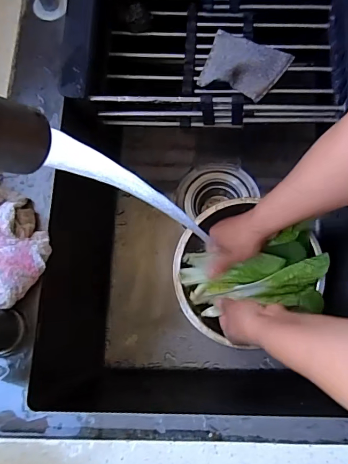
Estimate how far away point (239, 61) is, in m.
0.54
